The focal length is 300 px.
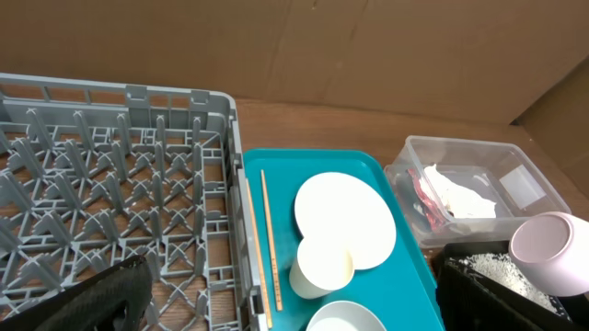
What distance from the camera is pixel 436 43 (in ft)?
2.13

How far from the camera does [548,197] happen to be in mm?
607

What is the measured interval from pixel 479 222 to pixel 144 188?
535 mm

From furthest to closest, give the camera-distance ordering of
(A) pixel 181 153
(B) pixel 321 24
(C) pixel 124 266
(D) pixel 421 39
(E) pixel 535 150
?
(E) pixel 535 150, (D) pixel 421 39, (B) pixel 321 24, (A) pixel 181 153, (C) pixel 124 266

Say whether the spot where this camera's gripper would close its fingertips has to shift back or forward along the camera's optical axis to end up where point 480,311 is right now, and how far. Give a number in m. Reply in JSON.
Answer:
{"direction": "back", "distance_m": 0.021}

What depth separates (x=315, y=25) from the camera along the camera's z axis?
1.841 feet

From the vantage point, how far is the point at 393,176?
61.2 cm

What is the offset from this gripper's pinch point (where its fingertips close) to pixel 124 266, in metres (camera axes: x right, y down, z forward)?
(-0.046, -0.006, -0.013)

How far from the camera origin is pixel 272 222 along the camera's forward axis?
19.23 inches

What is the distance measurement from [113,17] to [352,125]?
0.52m

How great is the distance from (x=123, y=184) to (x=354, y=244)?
378 mm

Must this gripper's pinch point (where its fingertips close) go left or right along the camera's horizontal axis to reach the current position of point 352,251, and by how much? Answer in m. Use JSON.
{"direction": "right", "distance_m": 0.097}

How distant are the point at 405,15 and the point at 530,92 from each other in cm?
53.1

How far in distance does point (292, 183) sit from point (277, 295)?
0.20 meters

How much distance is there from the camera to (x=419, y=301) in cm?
47.6

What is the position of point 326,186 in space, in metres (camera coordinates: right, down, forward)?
(0.057, 0.037, 0.553)

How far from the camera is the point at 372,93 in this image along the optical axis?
733 mm

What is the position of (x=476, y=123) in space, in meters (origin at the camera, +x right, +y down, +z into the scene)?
(0.550, -0.130, 0.902)

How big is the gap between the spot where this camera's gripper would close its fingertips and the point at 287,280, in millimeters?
365

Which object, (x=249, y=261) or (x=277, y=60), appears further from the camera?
(x=277, y=60)

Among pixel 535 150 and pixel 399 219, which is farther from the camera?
pixel 535 150

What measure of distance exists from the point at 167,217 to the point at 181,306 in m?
0.13

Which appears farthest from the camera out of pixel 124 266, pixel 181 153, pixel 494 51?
pixel 494 51

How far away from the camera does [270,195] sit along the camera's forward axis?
0.52 m

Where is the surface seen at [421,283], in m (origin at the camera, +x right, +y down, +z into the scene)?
(0.213, 0.197, 0.499)

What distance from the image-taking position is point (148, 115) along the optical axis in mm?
496

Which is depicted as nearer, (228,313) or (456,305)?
(456,305)
